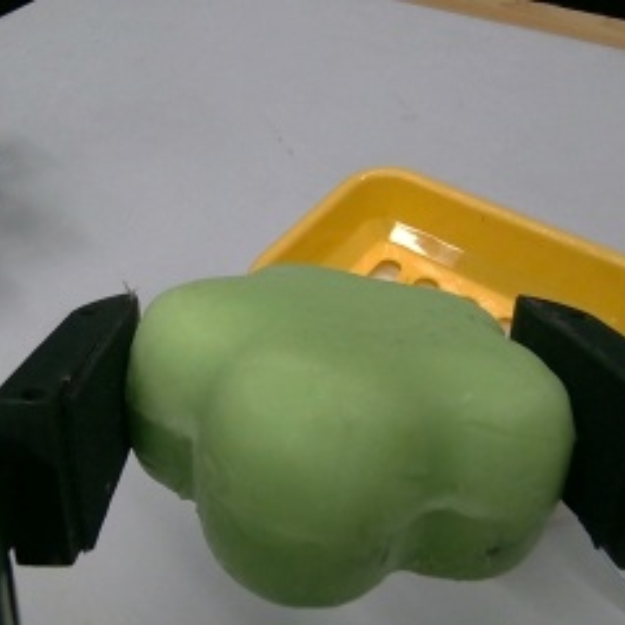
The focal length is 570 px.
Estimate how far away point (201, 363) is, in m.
0.07
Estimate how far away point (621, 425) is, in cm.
6.9
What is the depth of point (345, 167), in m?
0.29
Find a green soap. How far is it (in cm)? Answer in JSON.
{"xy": [355, 423], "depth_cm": 6.4}
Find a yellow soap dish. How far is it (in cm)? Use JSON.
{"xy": [397, 227], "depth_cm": 23.7}
